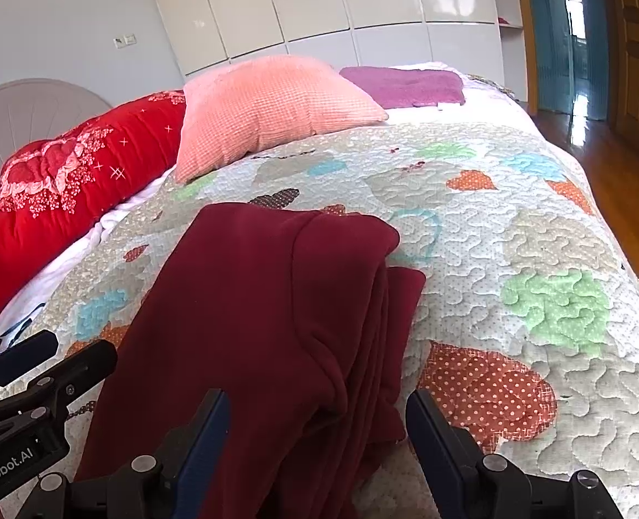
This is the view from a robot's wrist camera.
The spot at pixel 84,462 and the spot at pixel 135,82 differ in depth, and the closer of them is the spot at pixel 84,462.
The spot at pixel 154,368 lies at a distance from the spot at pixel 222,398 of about 11.0cm.
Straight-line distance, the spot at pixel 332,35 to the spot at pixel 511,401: 209.6cm.
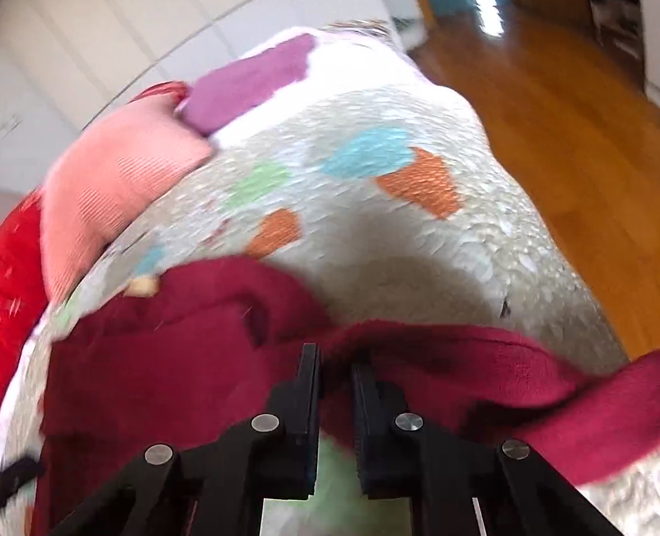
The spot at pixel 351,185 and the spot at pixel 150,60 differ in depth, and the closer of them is the spot at pixel 351,185.
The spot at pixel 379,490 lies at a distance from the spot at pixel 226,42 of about 204.6cm.
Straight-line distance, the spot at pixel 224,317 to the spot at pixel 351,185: 16.3cm.
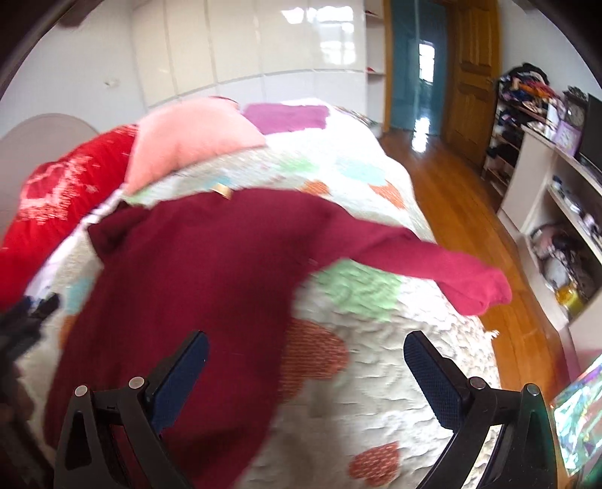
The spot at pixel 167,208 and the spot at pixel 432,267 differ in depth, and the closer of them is the spot at pixel 432,267.
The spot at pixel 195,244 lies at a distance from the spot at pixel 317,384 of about 24.4cm.
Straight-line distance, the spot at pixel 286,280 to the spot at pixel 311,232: 7.8cm.
